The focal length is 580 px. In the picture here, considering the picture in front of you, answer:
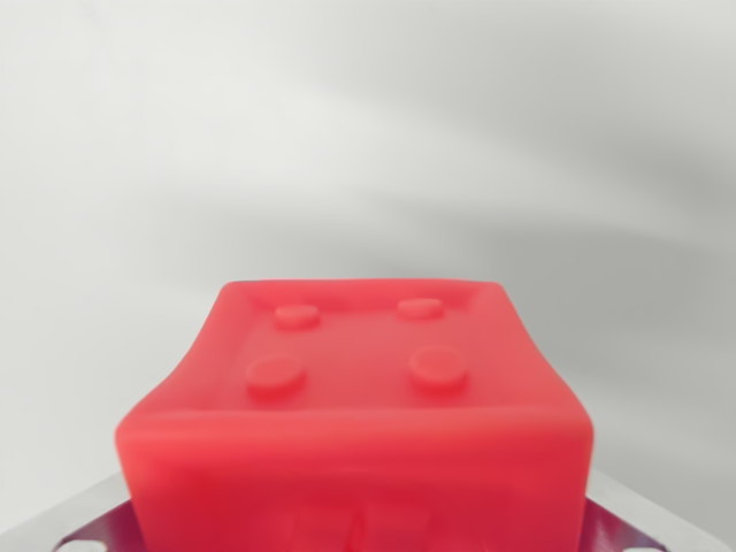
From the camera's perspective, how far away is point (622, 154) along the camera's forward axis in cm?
21.7

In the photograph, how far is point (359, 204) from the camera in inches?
8.78

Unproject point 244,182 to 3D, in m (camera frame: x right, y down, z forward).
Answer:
(-0.051, -0.036, 0.221)

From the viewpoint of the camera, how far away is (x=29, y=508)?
0.865 ft

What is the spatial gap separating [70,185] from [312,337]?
0.172 metres

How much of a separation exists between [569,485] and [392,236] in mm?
157

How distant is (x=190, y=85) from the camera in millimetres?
211

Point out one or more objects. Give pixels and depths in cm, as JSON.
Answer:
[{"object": "red cube", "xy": [354, 403], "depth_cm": 7.5}]

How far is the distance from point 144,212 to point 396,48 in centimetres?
11.3

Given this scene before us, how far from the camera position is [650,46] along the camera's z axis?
207mm

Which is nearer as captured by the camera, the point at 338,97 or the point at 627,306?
the point at 338,97

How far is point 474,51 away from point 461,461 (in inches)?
6.73

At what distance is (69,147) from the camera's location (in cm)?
21.8

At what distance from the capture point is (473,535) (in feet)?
0.259

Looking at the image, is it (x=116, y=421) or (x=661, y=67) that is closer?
(x=661, y=67)

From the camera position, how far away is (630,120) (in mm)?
214

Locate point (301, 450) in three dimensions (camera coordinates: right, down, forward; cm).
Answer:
(-0.9, 2.1, 7.2)

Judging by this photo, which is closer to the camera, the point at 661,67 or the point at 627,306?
the point at 661,67
